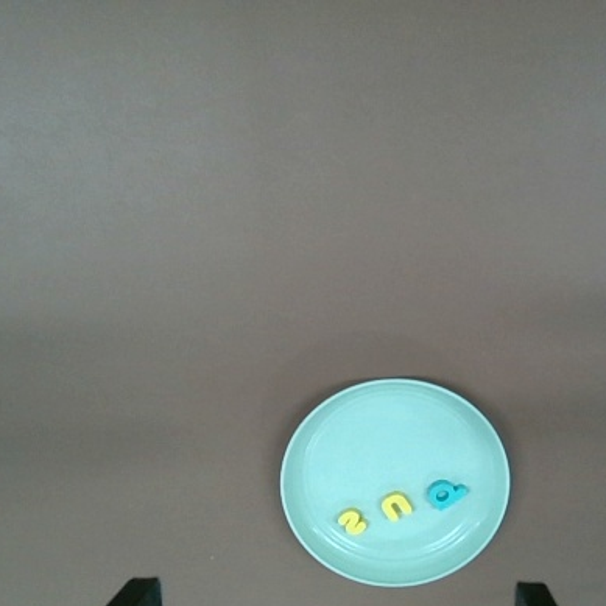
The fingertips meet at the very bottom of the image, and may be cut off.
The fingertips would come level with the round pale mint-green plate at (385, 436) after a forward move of 37 centimetres.
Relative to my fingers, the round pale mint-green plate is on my right.
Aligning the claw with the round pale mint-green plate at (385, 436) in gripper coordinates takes 2 centimetres right and 4 centimetres down.
